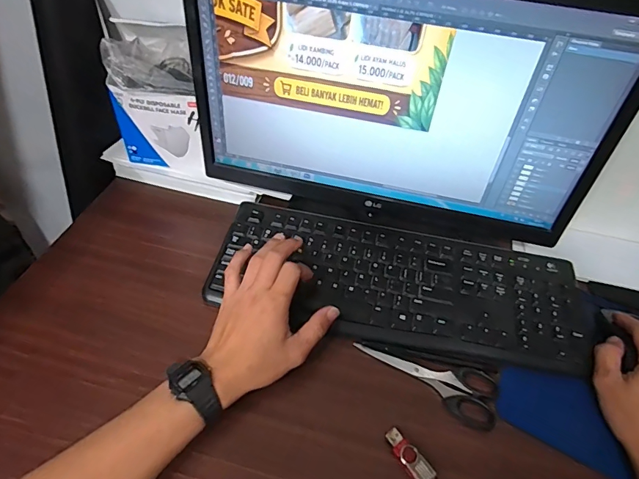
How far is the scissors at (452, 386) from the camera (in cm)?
44.1
